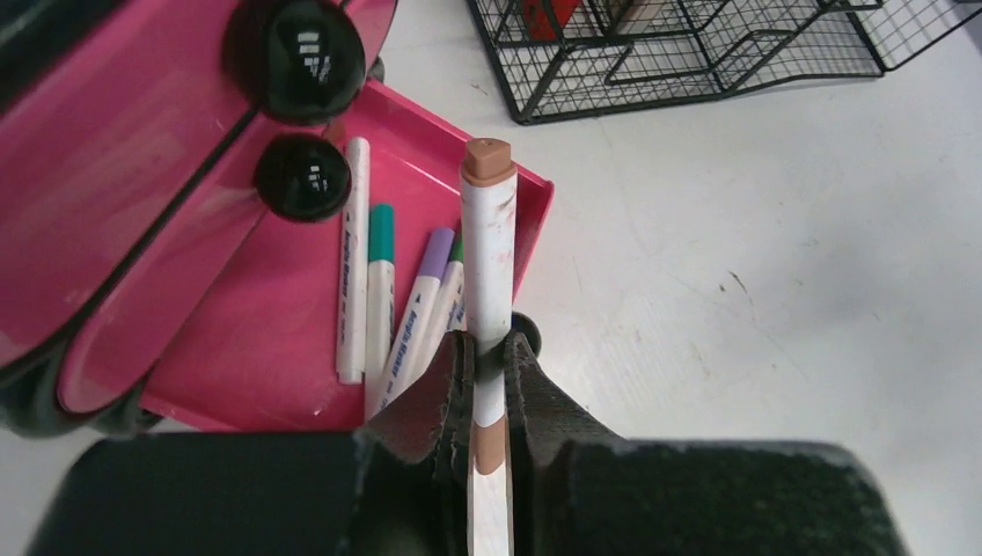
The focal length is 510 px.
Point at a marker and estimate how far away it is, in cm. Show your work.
Location: (383, 214)
Edges: (378, 395), (383, 204)
Size in the image = sqrt((383 - 378)**2 + (395 - 204)**2) = 191 px
Actual size ~ 9.4 cm
Distance = focal length * actual size / size in the image = 510 * 9.4 / 191 = 25.1 cm
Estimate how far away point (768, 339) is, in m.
0.34
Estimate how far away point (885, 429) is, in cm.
34.4
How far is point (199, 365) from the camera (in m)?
0.21
